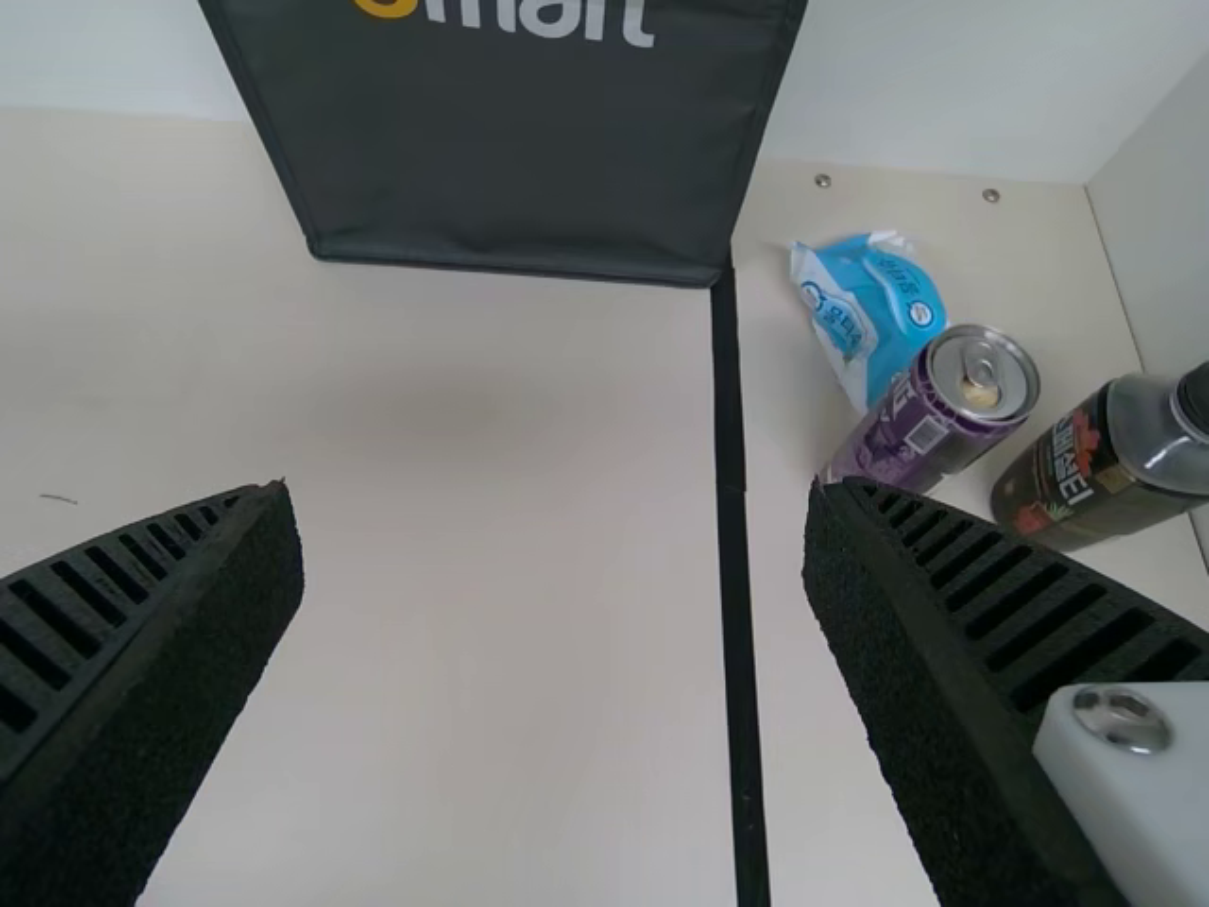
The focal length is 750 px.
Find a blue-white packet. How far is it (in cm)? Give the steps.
Pixel: (875, 303)
Edges: (818, 334), (930, 278)
Size in the image = √((930 − 818)² + (334 − 278)²) = 125 px
Actual size ≈ 7.9 cm
Distance = focal length × actual size / size in the image = 750 × 7.9 / 125 = 47.4 cm
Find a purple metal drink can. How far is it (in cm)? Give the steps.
Pixel: (968, 392)
Edges: (892, 383), (970, 462)
Size in the image = √((970 − 892)² + (462 − 383)²) = 111 px
Actual size ≈ 5.3 cm
Distance = focal length × actual size / size in the image = 750 × 5.3 / 111 = 35.8 cm
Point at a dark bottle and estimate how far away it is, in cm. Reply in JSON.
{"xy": [1119, 463], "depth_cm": 36.9}
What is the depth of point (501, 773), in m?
0.395
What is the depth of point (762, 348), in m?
0.519
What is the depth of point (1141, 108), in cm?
54.2
